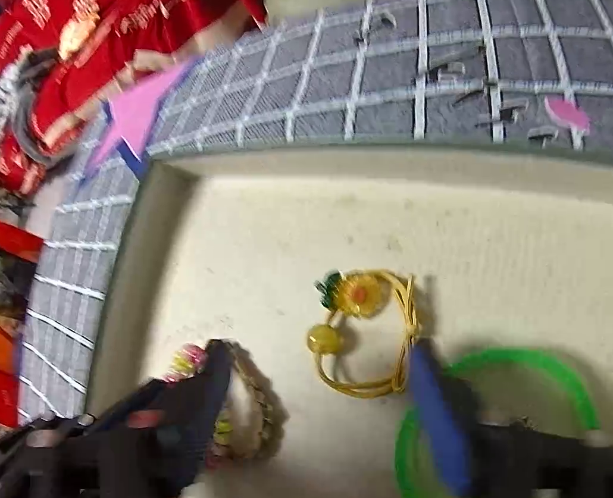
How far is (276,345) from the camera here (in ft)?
0.560

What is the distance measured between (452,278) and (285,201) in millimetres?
96

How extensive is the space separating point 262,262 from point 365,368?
3.06 inches

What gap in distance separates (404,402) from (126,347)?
0.592 feet

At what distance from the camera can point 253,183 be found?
0.210 meters

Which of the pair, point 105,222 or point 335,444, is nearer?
point 335,444

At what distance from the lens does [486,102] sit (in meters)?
0.153

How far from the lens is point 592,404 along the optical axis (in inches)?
3.79

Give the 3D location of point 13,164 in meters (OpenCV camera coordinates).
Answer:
(-1.633, -0.475, 1.515)

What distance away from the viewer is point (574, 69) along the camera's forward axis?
13.2 centimetres

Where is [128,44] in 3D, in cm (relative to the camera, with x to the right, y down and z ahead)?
(-47.4, -54.0, 77.9)

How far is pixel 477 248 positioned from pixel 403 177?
45 millimetres

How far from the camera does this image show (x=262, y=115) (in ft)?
0.753

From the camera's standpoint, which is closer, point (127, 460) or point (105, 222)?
point (127, 460)

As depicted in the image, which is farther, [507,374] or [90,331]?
[90,331]

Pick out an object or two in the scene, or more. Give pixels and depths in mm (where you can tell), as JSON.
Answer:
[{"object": "green bangle", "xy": [537, 358]}, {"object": "yellow cord bracelet", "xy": [365, 296]}, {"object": "tray", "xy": [448, 218], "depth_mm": 147}]

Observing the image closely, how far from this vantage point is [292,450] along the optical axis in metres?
0.150

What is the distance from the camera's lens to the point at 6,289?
0.529m
